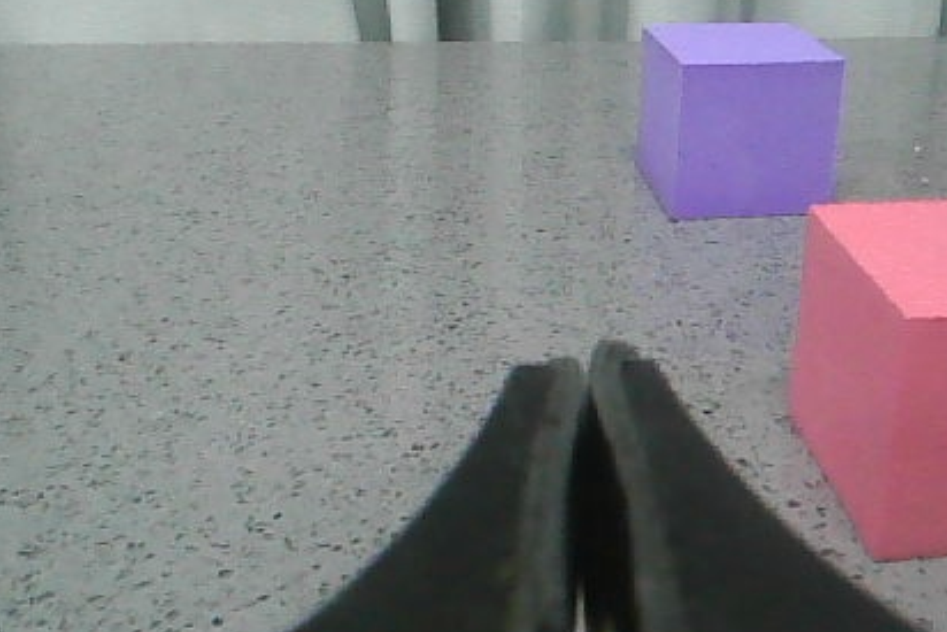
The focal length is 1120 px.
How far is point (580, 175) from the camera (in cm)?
45.4
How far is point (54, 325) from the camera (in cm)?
33.0
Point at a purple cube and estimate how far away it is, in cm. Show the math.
Position in the image: (741, 97)
Edges: (640, 120), (837, 120)
Size in the image = 837 - 640 = 197 px
Physical size: about 7.7 cm
Depth = focal length * physical size / size in the image = 1120 * 7.7 / 197 = 43.8 cm
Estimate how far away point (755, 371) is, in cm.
31.4
